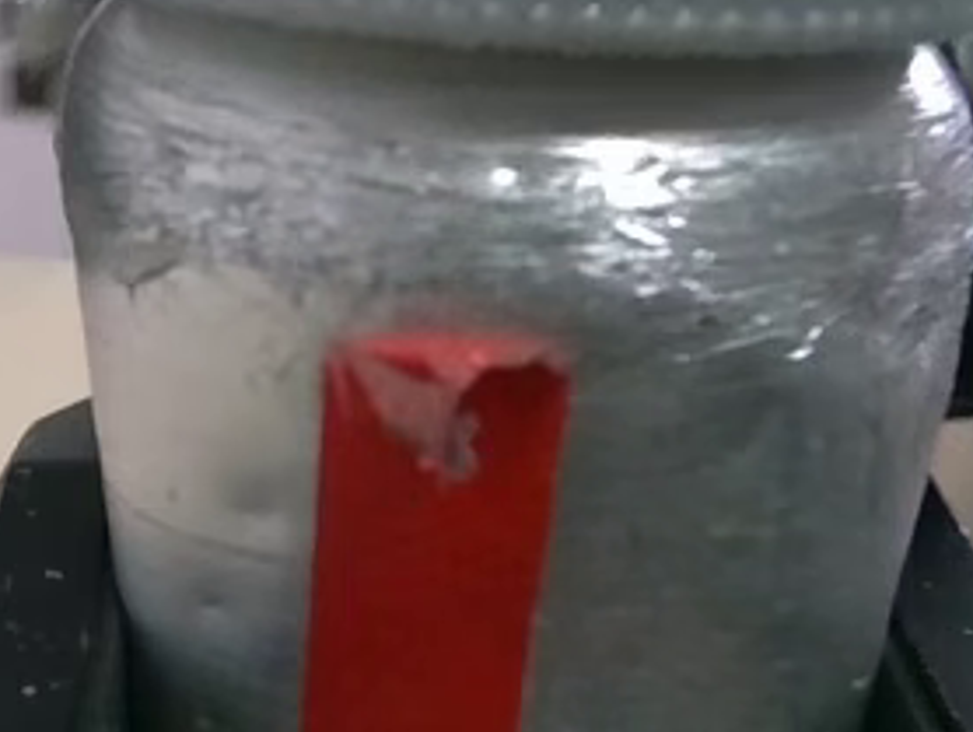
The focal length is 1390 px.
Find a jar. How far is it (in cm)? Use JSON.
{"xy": [533, 43], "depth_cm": 5.4}
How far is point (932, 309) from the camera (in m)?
0.06
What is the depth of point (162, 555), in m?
0.07
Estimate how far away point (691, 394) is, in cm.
5.7
